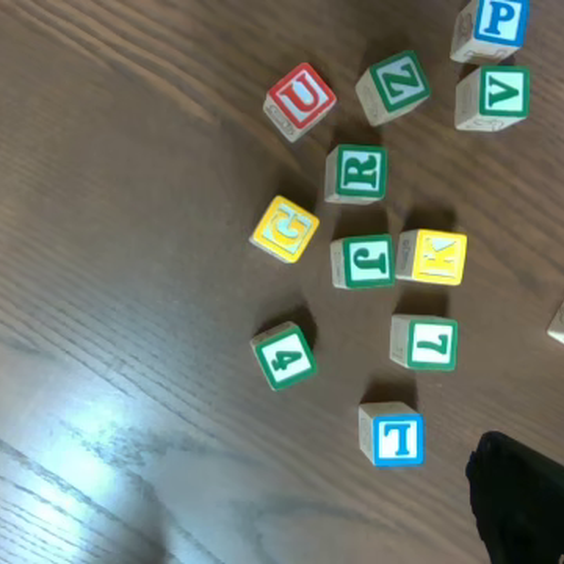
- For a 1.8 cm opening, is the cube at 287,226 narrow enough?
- no
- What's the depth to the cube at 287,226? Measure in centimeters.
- about 30.0 cm
